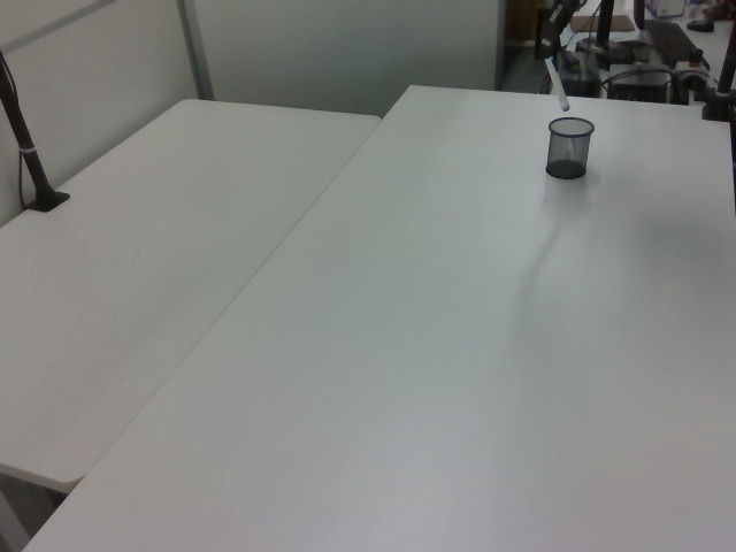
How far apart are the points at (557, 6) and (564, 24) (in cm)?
4.4
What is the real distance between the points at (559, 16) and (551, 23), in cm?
2.3
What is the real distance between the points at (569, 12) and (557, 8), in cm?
2.9
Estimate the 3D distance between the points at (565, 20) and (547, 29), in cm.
4.3
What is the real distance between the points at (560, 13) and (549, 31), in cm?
3.6
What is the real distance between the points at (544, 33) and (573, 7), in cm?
7.2
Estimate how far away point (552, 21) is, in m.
1.238
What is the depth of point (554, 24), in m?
1.234
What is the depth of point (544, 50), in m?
1.316
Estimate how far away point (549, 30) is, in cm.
124.9
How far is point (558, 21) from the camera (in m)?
1.257
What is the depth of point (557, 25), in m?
1.233
